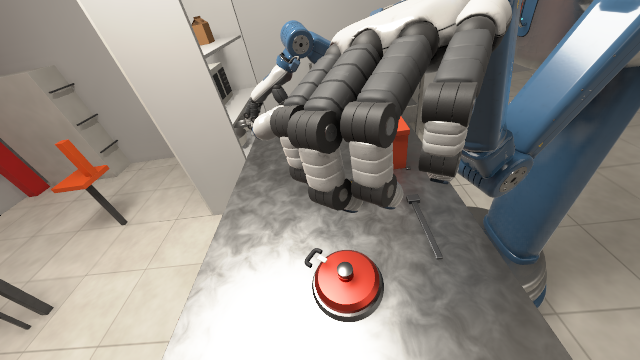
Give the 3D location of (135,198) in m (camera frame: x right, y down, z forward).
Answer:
(-1.976, 0.198, 2.559)

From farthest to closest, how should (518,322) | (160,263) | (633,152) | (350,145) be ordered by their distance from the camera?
(633,152) > (160,263) > (518,322) > (350,145)

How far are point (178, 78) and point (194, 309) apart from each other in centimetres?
135.2

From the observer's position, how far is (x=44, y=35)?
2.312 meters

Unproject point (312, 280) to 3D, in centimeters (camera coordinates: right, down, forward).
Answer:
(-1.8, 24.6, 58.4)

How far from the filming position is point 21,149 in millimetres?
2749

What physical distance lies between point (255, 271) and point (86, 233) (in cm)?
257.4

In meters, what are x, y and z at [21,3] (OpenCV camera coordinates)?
(-2.696, -1.594, 2.158)

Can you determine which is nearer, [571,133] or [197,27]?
[571,133]

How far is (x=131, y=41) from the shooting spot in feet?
4.261

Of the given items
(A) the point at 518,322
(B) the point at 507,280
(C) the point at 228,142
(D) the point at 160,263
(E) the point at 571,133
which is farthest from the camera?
(D) the point at 160,263

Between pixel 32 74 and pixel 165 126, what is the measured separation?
1945 mm

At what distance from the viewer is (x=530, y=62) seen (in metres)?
0.605

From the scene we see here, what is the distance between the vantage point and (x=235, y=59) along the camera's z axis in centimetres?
216.7

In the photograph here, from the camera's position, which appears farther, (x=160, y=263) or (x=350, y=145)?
(x=160, y=263)

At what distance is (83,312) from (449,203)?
7.544 ft

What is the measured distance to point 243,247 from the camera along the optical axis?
0.709 meters

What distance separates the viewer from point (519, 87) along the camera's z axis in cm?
318.9

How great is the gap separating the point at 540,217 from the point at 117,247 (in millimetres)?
2824

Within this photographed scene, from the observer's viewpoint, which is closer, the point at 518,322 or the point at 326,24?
the point at 518,322

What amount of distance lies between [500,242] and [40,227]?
154.25 inches

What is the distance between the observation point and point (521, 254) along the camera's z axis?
1067 millimetres

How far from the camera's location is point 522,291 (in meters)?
0.501
